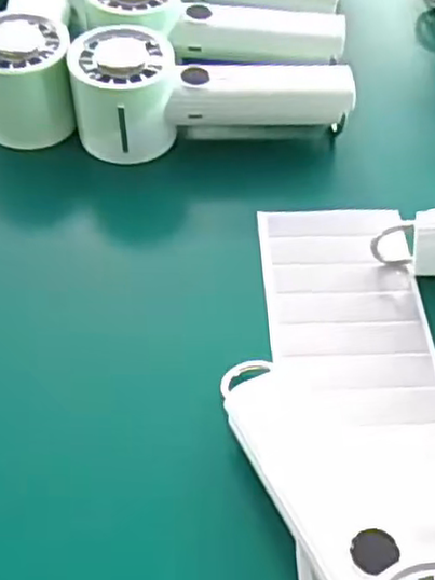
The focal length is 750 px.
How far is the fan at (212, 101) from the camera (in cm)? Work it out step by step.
Endpoints: (75, 109), (351, 67)
Physical size ≈ 17.7 cm
Size in the image = √((351 - 75)² + (109 - 67)²) = 279 px
Distance from the camera = focal length × physical size / size in the image = 750 × 17.7 / 279 = 47.6 cm
